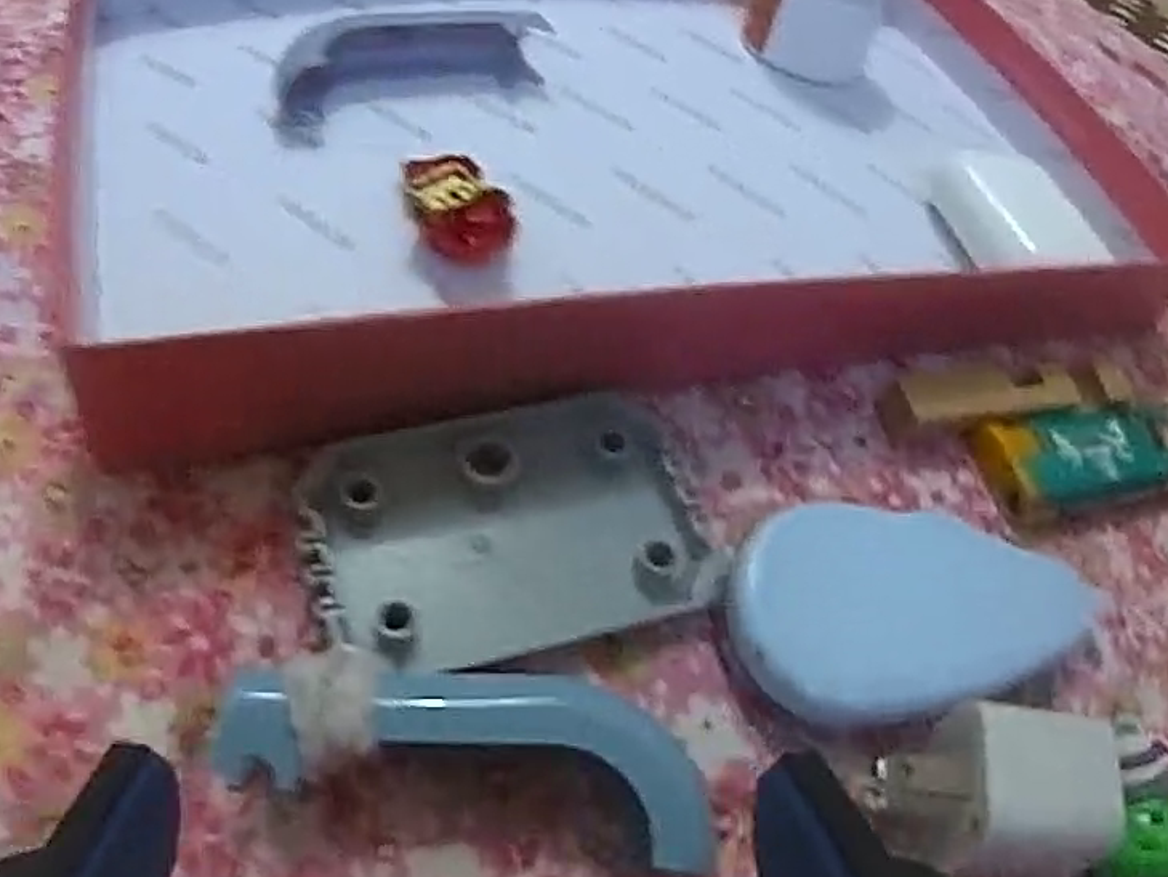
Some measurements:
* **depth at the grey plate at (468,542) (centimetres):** 16.3
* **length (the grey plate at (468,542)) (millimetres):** 67
